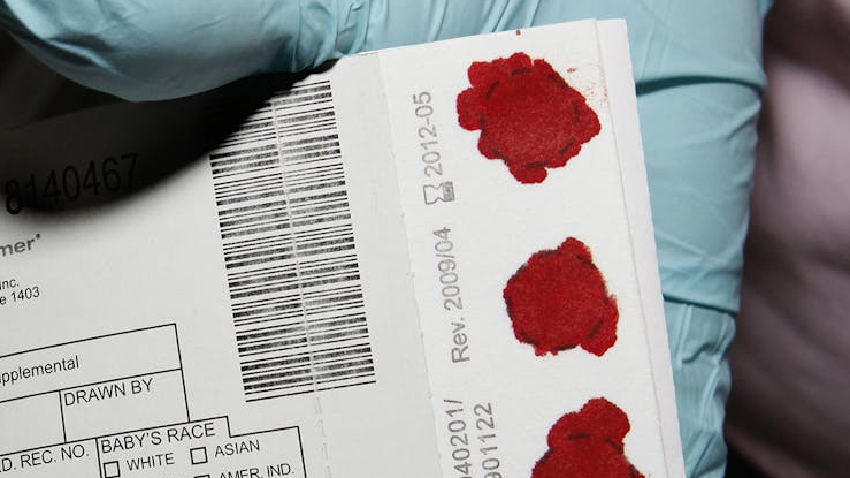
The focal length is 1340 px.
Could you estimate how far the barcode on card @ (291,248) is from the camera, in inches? 6.2 in
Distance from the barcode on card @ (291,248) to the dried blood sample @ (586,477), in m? 0.044 m
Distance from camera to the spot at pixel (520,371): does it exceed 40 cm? no
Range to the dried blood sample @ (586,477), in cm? 15.8 cm
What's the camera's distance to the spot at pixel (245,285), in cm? 15.8 cm
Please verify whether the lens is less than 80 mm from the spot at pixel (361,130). no
